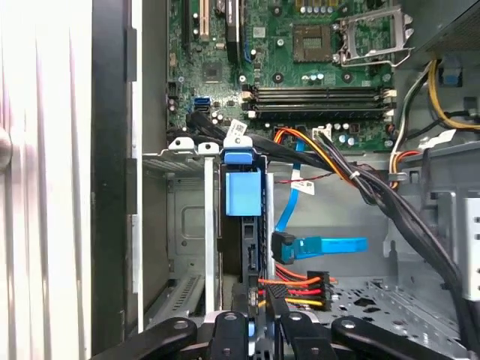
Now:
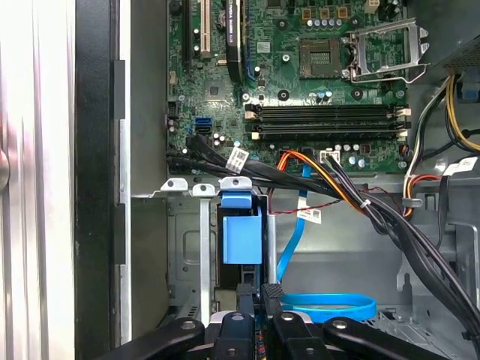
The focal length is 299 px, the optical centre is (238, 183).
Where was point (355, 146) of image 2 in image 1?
[345, 125]
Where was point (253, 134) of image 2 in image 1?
[250, 113]
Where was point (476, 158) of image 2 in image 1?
[455, 130]
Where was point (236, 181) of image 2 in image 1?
[238, 140]
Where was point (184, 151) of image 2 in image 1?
[184, 129]
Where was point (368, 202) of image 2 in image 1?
[357, 173]
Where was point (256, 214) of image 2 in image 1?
[255, 171]
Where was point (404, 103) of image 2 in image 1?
[390, 86]
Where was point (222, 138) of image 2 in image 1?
[220, 117]
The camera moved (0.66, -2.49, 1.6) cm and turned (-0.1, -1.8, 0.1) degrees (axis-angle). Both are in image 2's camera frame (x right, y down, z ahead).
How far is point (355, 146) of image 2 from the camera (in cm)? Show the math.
Same point in image 1: (345, 125)
Lens distortion: small
Corrected for the turn = (345, 125) rotated by (0.1, 1.8, -0.1) degrees = (356, 124)
Shift in y = 124 - 146 = -22 px
Pixels from centre = 124 - 183 = -59 px
Depth = (focal length * move down - pixels from centre * move ahead) / shift = (299 * (-2.49) - (-59) * 1.6) / (-22) = (-744.51 - (-94.4)) / (-22) = -650.11 / (-22) = 29.6 cm
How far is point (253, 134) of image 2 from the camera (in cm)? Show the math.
Same point in image 1: (250, 113)
Lens distortion: small
Corrected for the turn = (250, 113) rotated by (0.1, 1.8, -0.1) degrees = (259, 112)
Shift in y = 112 - 134 = -22 px
Pixels from centre = 112 - 183 = -71 px
Depth = (focal length * move down - pixels from centre * move ahead) / shift = (299 * (-2.49) - (-71) * 1.6) / (-22) = (-744.51 - (-113.6)) / (-22) = -630.91 / (-22) = 28.7 cm
